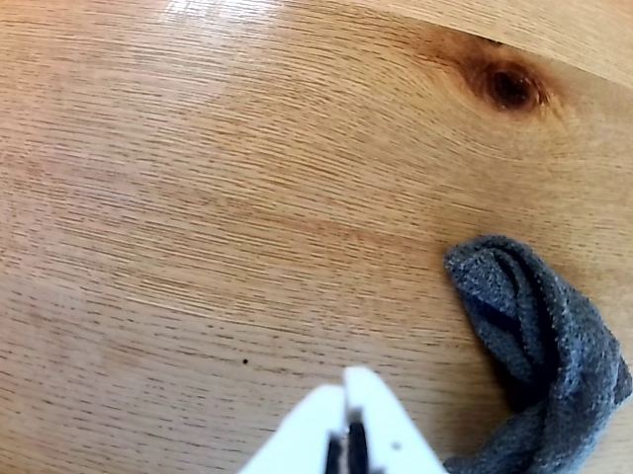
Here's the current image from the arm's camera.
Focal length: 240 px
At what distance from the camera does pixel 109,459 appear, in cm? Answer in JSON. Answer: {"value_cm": 8.2}
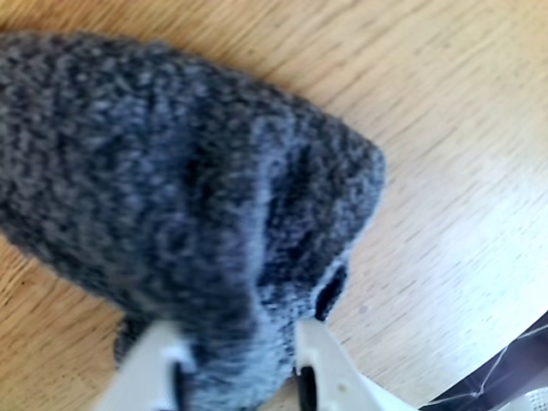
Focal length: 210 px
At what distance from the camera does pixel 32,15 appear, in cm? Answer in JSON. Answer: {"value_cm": 8.7}
